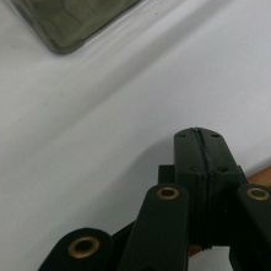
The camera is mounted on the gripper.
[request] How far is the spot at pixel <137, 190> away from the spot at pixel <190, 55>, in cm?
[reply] 6.9
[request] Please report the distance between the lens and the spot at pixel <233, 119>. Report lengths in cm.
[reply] 11.4
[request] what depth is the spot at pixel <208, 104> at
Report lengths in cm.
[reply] 11.8
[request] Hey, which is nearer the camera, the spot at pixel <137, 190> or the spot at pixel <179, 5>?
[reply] spot at pixel <137, 190>
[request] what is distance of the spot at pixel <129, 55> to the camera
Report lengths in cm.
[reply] 13.2
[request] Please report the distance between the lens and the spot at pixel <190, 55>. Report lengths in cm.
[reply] 12.7
